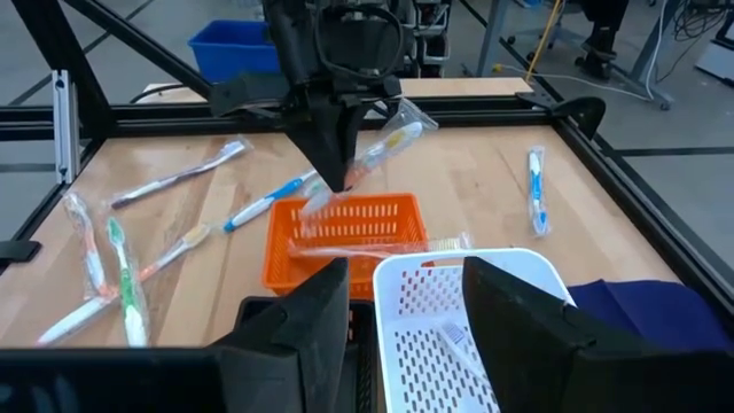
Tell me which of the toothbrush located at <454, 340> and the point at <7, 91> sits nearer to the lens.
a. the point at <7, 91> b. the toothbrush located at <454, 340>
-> b
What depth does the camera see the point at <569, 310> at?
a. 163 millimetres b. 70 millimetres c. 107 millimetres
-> b
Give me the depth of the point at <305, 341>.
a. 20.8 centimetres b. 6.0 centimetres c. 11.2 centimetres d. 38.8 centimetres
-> b
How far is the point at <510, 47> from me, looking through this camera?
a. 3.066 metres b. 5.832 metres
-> a
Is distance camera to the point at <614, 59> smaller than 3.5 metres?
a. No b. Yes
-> b
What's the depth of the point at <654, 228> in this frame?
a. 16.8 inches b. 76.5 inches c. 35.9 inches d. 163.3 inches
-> a
